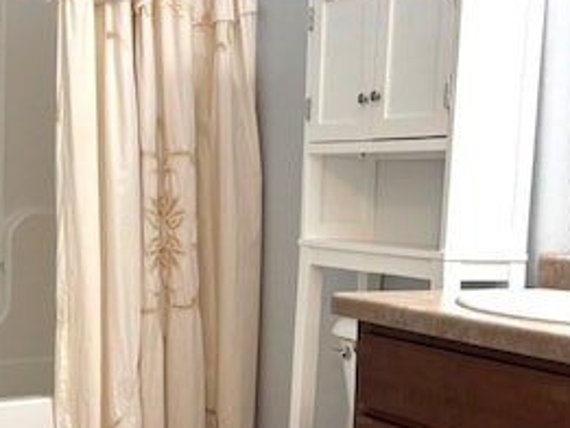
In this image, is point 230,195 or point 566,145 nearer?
point 566,145

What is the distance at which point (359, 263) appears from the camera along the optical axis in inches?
90.4

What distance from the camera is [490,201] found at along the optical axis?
2.04 metres

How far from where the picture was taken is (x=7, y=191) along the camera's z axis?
3.48 m

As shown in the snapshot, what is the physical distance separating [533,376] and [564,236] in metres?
0.77

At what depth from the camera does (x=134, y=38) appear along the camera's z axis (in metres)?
2.72

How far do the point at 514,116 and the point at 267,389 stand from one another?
1.26 metres

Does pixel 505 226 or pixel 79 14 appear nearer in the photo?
pixel 505 226

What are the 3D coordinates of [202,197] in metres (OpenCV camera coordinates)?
(-0.23, -0.04, 2.89)

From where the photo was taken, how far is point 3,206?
137 inches

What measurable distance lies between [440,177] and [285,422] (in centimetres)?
95

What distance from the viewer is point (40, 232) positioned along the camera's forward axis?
353cm

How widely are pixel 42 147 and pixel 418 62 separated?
5.95ft

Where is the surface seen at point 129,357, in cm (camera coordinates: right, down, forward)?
(-41, 39, 270)

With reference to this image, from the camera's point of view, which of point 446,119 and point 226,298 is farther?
point 226,298

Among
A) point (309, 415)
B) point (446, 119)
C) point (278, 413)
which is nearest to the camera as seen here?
point (446, 119)

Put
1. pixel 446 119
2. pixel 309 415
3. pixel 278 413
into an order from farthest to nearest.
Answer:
pixel 278 413
pixel 309 415
pixel 446 119

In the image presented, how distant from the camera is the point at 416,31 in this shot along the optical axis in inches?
83.2

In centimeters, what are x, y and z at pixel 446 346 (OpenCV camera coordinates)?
(25, 21, 152)

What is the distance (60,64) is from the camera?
264 cm

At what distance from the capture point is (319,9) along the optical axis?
7.92 ft

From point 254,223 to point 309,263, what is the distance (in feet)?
1.47

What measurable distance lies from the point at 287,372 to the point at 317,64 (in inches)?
36.4
